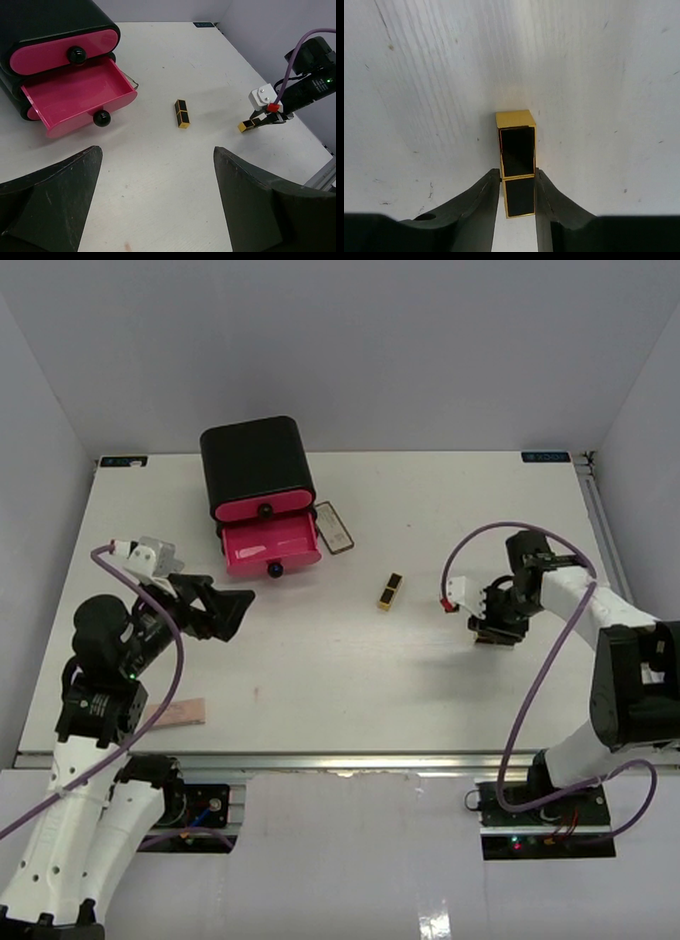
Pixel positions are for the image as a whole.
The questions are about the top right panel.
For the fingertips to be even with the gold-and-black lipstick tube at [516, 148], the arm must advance 0.9 centimeters.
